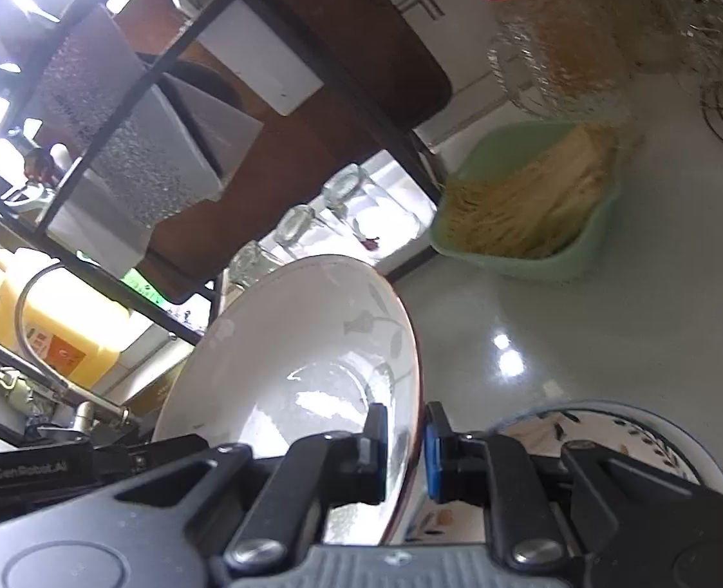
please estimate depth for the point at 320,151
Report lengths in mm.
443
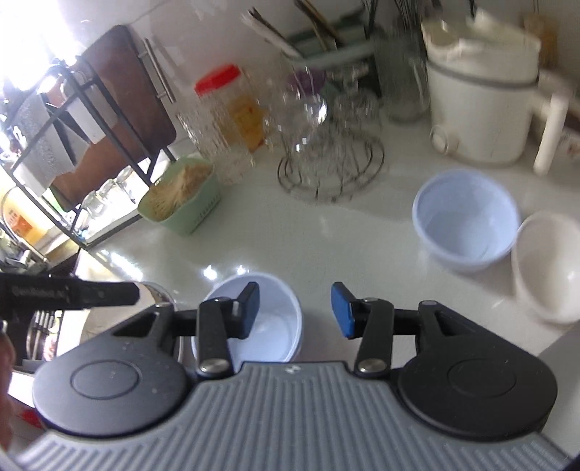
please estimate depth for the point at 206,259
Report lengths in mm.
381
